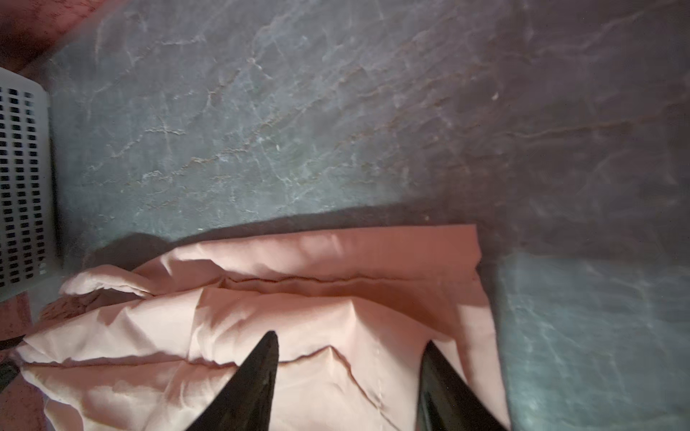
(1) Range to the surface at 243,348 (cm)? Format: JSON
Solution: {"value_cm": 15.6}
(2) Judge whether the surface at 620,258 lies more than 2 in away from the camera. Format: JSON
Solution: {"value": true}
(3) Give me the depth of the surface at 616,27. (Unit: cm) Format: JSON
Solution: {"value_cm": 9.4}
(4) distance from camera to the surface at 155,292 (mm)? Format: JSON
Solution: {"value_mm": 227}
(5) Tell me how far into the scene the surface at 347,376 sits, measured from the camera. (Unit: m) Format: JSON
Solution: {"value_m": 0.124}
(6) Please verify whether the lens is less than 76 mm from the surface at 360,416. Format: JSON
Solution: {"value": false}
